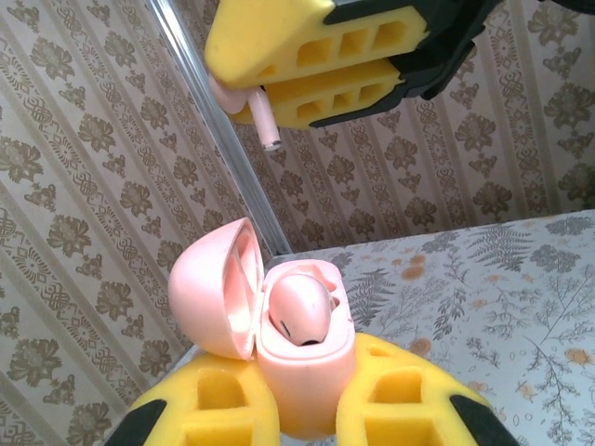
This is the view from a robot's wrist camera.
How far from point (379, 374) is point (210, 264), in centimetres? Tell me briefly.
About 3.8 centimeters apart.
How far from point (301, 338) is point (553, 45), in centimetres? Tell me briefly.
About 68.3 centimeters apart.
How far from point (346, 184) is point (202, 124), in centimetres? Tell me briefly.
About 37.5 centimeters apart.
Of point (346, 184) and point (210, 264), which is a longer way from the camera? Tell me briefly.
Point (346, 184), by depth.
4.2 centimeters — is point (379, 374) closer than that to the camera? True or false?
False.
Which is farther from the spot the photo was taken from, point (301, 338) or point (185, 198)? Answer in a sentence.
Point (185, 198) is farther.
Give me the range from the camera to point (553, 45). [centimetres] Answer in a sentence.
The depth is 54.8 centimeters.
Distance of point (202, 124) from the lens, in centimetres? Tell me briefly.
87.1 centimeters.
